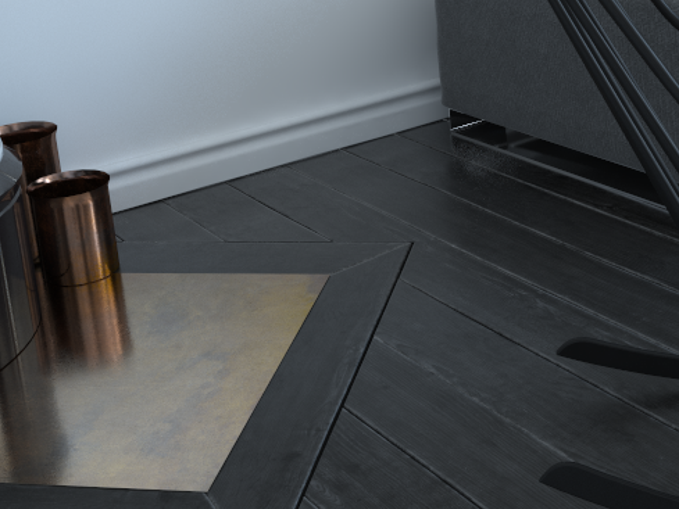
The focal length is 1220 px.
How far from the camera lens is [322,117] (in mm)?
3209

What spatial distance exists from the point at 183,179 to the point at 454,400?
1244 mm

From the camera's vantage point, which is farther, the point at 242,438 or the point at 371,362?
the point at 371,362

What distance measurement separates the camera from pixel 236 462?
1.93m

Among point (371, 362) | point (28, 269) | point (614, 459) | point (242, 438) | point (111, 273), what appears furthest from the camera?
point (111, 273)

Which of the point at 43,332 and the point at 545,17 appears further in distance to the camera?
the point at 545,17

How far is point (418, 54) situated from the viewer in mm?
3341

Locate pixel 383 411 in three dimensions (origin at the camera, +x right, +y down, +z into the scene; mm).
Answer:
(72, 247, 2021)

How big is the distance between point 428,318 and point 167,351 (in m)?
0.48

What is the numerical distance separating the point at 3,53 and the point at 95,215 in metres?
0.48

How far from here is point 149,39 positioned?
2.91 metres

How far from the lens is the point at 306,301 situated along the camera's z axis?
95.3 inches

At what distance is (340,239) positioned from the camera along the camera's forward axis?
2697 mm

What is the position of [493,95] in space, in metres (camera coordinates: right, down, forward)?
(0.39, -0.40, 3.05)

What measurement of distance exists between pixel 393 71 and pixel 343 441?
1576mm

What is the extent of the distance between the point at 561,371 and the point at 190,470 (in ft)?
2.05

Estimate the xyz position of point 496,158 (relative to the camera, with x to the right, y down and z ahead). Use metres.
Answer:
(0.40, -0.24, 3.08)

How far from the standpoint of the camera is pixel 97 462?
1969 millimetres

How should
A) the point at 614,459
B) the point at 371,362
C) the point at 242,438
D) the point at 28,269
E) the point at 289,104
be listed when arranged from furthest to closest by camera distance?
the point at 289,104 > the point at 28,269 > the point at 371,362 > the point at 242,438 > the point at 614,459

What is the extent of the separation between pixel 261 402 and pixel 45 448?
35 cm

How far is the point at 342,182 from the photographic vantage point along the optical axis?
3034mm

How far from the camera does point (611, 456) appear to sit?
184cm

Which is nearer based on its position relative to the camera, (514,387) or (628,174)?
(514,387)
